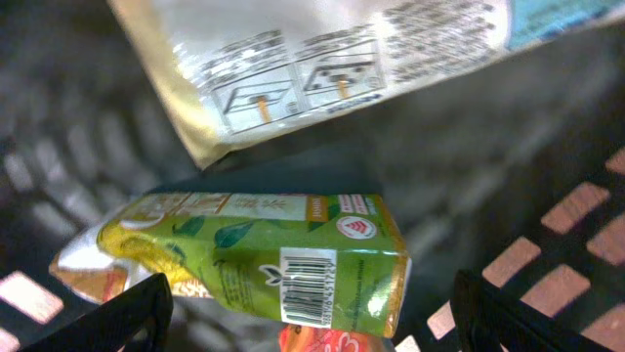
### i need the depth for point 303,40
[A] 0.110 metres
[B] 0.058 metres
A

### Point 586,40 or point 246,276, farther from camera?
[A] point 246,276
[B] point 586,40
B

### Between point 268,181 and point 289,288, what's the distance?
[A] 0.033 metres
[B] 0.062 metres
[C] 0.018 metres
B

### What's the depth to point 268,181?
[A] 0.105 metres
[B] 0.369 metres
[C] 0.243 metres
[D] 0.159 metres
D

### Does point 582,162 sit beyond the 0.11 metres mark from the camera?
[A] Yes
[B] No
A

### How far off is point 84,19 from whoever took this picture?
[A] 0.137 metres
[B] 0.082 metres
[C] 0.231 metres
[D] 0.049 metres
A

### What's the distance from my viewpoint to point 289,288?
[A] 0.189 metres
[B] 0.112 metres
B

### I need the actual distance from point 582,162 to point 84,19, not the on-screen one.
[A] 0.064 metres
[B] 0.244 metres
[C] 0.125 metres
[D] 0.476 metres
B

